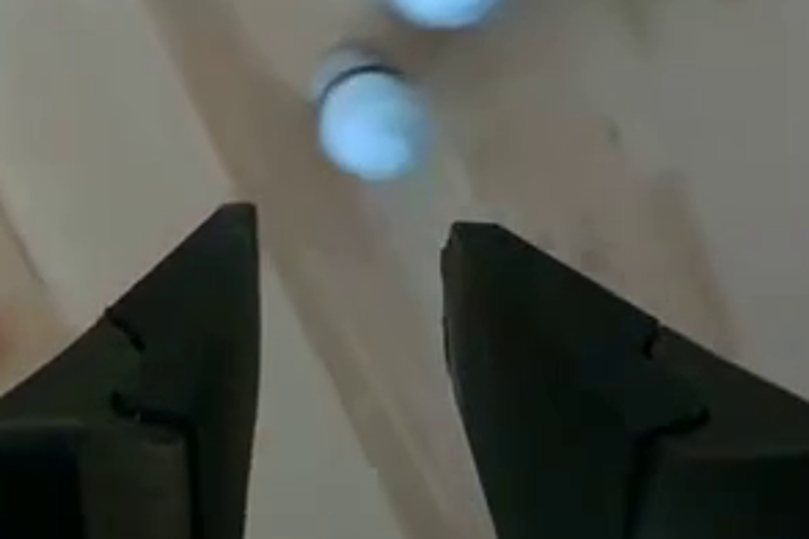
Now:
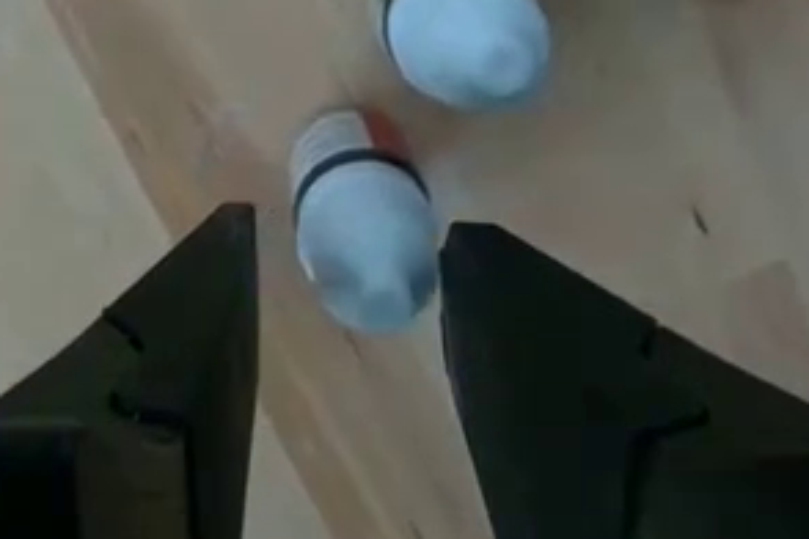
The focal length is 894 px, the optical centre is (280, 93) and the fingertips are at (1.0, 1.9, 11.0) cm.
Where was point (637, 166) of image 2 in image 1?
[565, 89]
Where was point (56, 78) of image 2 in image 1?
[131, 19]
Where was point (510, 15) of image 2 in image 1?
out of view
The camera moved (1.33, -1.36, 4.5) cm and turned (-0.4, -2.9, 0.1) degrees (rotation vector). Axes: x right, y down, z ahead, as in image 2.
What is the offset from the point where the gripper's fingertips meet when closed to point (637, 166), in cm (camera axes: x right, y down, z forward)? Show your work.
Match in image 1: (565, 89)
Lens distortion: small
Without the rotation = (565, 89) rotated by (0.4, 2.9, -0.1) degrees = (616, 82)
Shift in y = 82 − 166 = -84 px
Pixels from centre = 82 − 93 = -11 px
Depth = (focal length × move down − pixels from centre × move ahead) / shift = (894 × (-1.36) − (-11) × 4.5) / (-84) = (-1215.84 − (-49.5)) / (-84) = -1166.34 / (-84) = 13.9 cm
Right of the camera = (x − centre x) × depth / focal length = (637 − 280) × 13.9 / 894 = 5.6 cm
Down from the camera = (y − centre y) × depth / focal length = (166 − 93) × 13.9 / 894 = 1.1 cm
Offset = (right, down, depth) − fingertips = (5.6, 1.1, 13.9) − (1.0, 1.9, 11.0) = (4.6, -0.8, 2.9) cm
Between the fingers? no
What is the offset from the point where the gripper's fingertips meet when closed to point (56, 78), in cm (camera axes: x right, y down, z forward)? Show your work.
Match in image 1: (131, 19)
Lens distortion: small
Without the rotation = (131, 19) rotated by (0.4, 2.9, -0.1) degrees = (177, 13)
Shift in x = 177 − 56 = 121 px
Pixels from centre = 177 − 280 = -103 px
Depth = (focal length × move right − pixels from centre × move ahead) / shift = (894 × 1.33 − (-103) × 4.5) / 121 = (1189.02 − (-463.5)) / 121 = 1652.52 / 121 = 13.7 cm
Right of the camera = (x − centre x) × depth / focal length = (56 − 280) × 13.7 / 894 = -3.4 cm
Down from the camera = (y − centre y) × depth / focal length = (78 − 93) × 13.7 / 894 = -0.2 cm
Offset = (right, down, depth) − fingertips = (-3.4, -0.2, 13.7) − (1.0, 1.9, 11.0) = (-4.4, -2.1, 2.7) cm
Between the fingers? no
